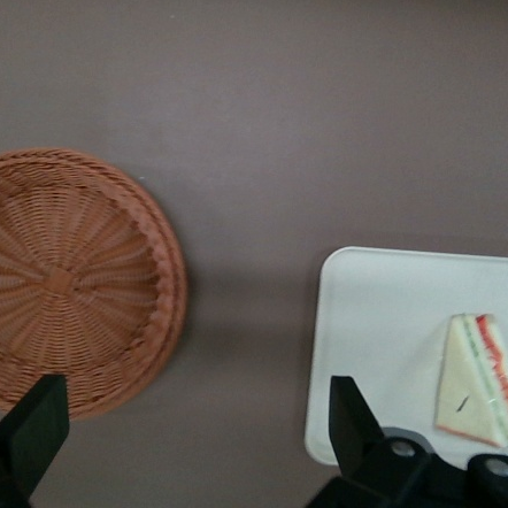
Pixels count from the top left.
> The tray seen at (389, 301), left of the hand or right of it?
right
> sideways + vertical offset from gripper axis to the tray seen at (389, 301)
19.5 centimeters to the right, 8.1 centimeters down
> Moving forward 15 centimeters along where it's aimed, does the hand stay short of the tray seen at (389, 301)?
yes
